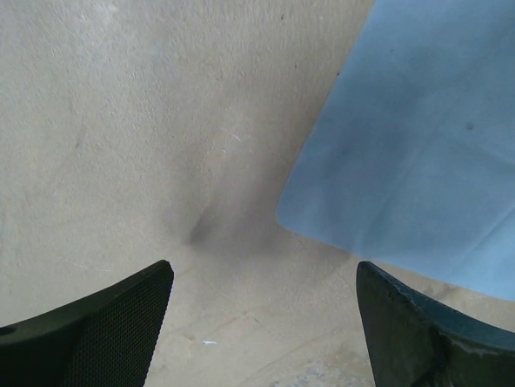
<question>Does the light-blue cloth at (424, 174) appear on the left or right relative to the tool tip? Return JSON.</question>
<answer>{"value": "right"}</answer>
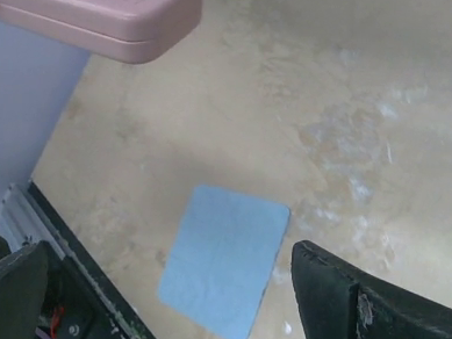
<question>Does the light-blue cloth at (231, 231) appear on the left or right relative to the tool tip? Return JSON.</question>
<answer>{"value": "right"}</answer>
